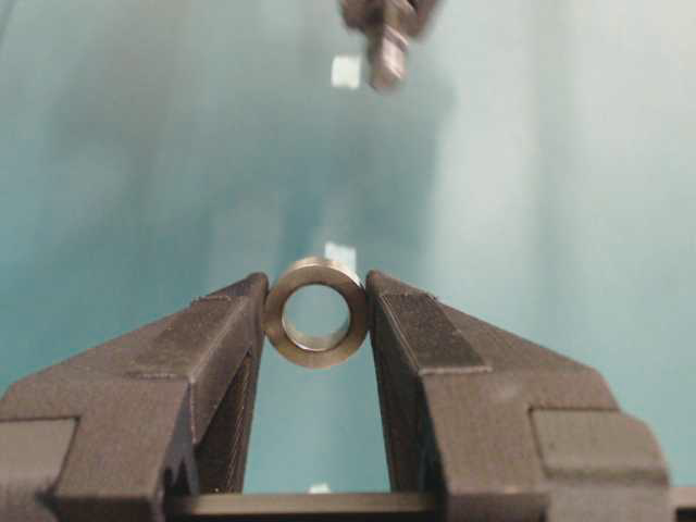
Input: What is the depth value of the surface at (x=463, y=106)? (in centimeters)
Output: It's roughly 30.6cm from the lens.
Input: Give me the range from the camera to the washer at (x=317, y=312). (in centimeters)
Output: That's 26.6cm.
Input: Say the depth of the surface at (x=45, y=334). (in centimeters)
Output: Maybe 25.2cm.
